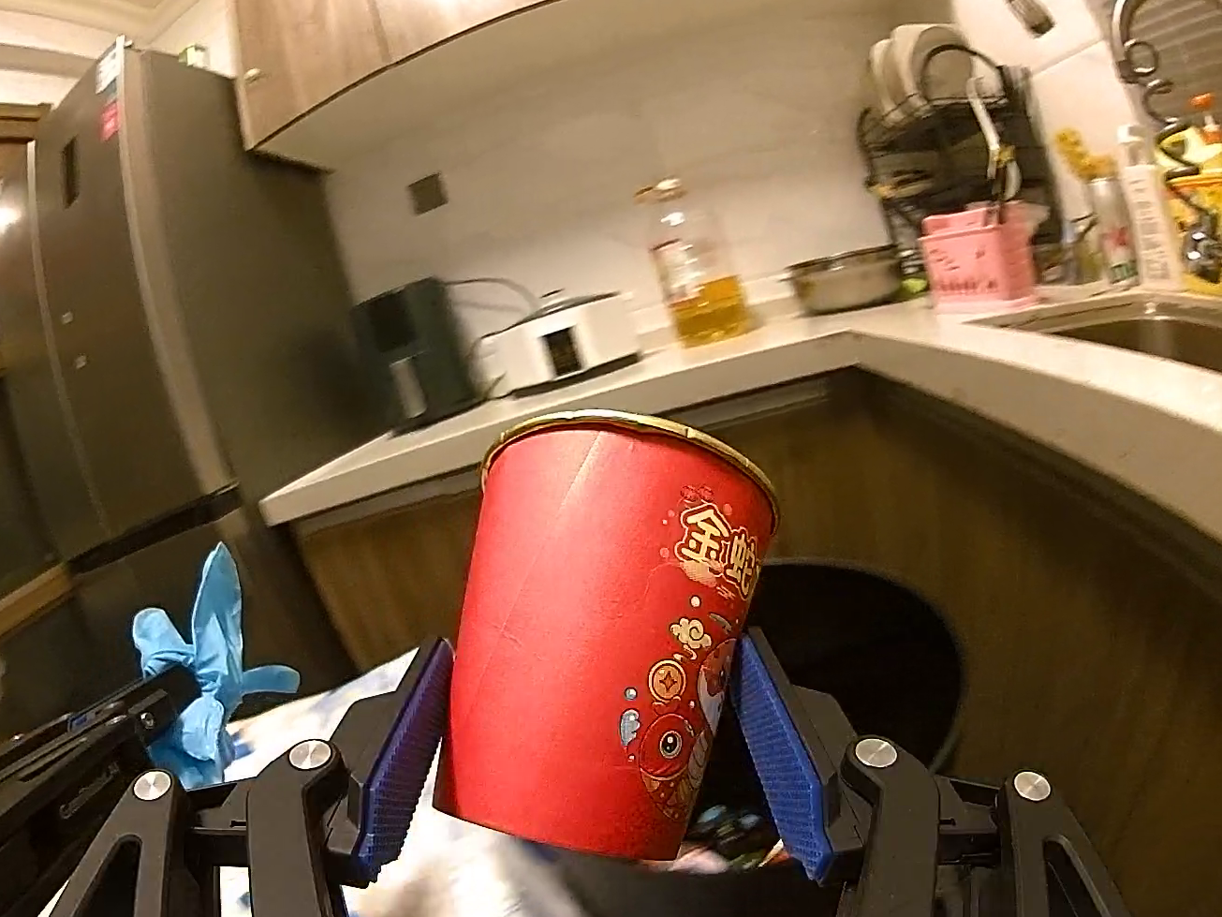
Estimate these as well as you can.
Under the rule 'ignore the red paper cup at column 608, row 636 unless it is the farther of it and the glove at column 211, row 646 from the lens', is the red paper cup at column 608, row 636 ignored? yes
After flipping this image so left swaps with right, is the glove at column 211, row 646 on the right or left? right
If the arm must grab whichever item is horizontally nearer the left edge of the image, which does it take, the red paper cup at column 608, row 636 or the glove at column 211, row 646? the glove
